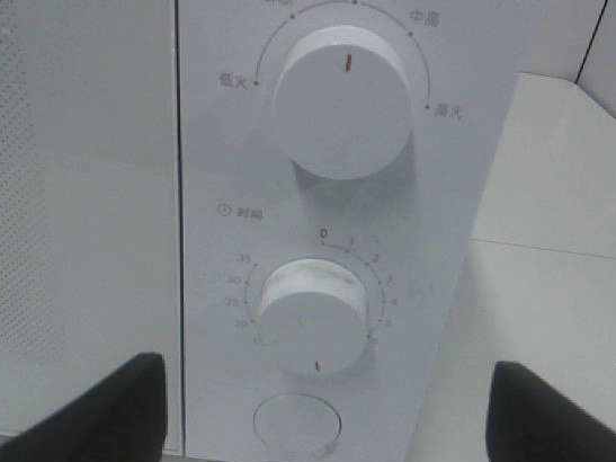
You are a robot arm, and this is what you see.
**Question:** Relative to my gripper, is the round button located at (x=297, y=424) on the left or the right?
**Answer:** Left.

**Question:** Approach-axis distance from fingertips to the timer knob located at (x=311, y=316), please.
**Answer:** 5.6 centimetres.

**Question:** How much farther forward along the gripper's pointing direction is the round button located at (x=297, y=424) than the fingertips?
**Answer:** 8.4 centimetres.

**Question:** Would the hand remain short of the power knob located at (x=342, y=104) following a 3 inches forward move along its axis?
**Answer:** No.

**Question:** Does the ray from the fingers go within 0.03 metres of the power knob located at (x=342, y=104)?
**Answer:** No.

